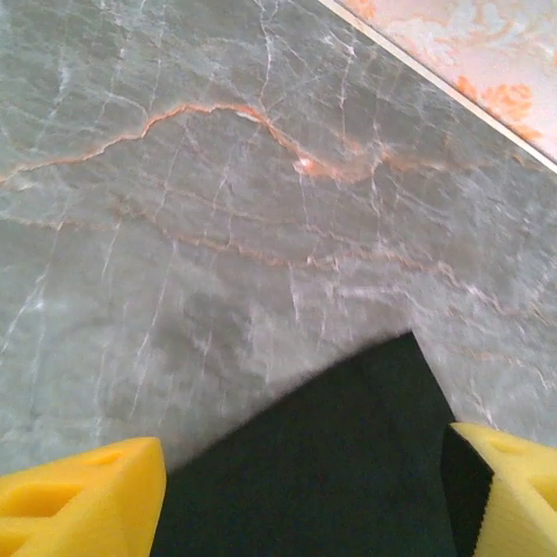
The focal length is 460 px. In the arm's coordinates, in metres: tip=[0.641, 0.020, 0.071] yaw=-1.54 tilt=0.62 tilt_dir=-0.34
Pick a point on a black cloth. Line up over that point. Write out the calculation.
Black cloth: pixel (331, 472)
Spot straight below the gripper: (264, 412)
Gap right in the image ≈ 0.020 m
Gap up in the image ≈ -0.020 m
Image right, in the arm's axes = (cos(yaw), sin(yaw)) = (cos(-1.54), sin(-1.54)) = (0.031, -1.000)
Image up, in the arm's axes = (-sin(yaw), cos(yaw)) = (1.000, 0.031)
Move = gap right × image right + gap up × image up = 0.020 × (0.031, -1.000) + (-0.020) × (1.000, 0.031) = (-0.019, -0.021) m
Target = tip + move = (0.641, 0.020) + (-0.019, -0.021) = (0.622, -0.001) m
Distance to move = √((-0.019)² + (-0.021)²) = 0.028 m
Lined up before the move (within 0.02 m)? 0.028 ≥ 0.02, so no
